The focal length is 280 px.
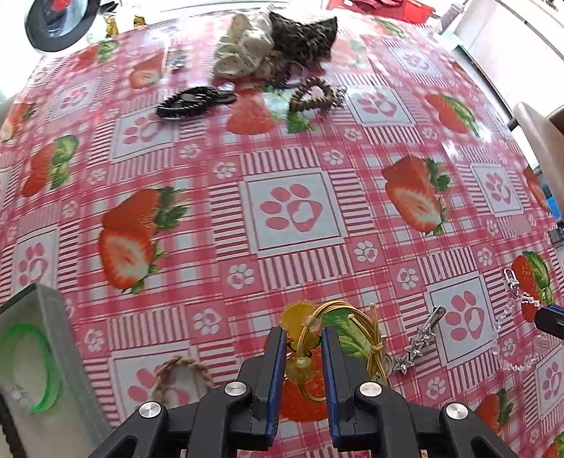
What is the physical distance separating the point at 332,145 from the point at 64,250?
0.27 m

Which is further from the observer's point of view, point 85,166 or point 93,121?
point 93,121

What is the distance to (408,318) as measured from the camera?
0.20 meters

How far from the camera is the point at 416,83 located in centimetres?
32.8

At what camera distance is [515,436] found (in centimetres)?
14.5

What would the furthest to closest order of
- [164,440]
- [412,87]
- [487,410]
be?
[412,87], [487,410], [164,440]

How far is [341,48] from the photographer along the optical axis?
34.3 cm

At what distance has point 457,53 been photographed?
1547mm

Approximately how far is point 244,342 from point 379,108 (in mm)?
281

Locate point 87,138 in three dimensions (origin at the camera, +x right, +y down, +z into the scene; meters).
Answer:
(-0.220, -0.109, 0.250)

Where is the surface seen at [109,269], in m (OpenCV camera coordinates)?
(-0.140, 0.028, 0.195)

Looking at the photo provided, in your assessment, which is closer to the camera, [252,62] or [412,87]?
[252,62]

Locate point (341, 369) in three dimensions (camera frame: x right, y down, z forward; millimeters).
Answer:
(20, 48, 87)

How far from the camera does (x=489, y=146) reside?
294 mm

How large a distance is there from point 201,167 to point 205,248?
0.08 m

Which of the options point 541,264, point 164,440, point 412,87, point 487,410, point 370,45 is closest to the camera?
point 164,440

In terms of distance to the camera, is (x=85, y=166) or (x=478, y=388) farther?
(x=85, y=166)

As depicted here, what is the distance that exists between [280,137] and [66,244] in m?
0.22

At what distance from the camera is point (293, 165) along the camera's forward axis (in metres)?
0.24

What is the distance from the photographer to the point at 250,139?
0.831ft

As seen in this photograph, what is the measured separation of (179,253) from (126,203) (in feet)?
0.25

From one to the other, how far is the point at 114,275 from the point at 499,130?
0.52 m

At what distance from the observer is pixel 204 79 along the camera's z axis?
29.1 cm
